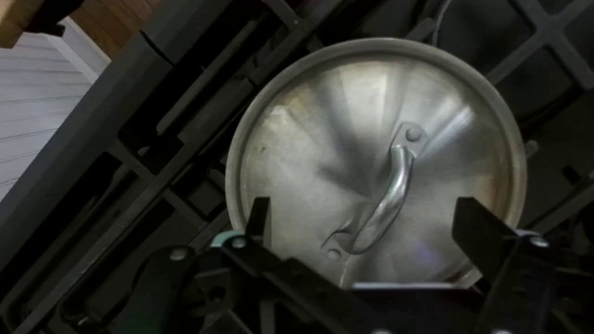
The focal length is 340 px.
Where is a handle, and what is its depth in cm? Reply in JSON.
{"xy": [358, 235], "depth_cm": 21.1}
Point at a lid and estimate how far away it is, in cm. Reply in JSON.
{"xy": [378, 133], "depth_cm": 21.5}
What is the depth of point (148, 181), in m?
0.25
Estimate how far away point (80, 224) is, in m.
0.31
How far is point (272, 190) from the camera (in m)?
0.23
